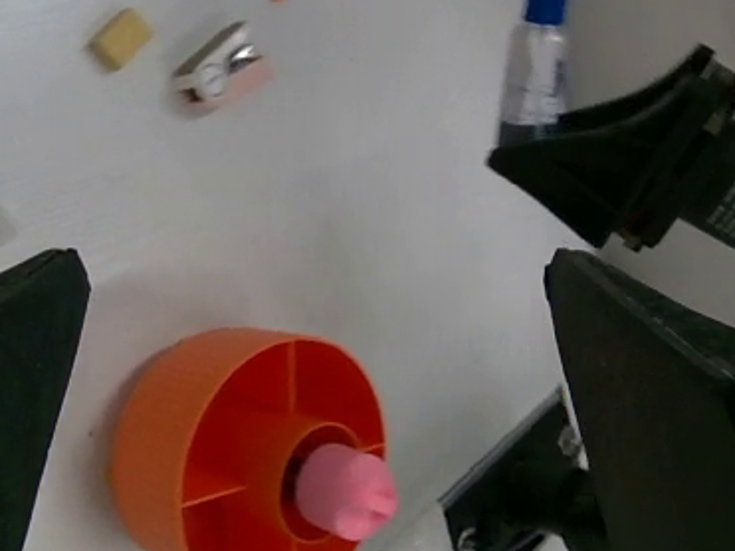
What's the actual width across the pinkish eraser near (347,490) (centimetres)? 5.0
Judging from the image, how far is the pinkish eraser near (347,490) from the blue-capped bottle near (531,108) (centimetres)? 22.1
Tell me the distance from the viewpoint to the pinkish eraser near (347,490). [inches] 14.9
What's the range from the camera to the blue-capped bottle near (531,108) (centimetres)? 42.5
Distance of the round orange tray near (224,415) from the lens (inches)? 17.1
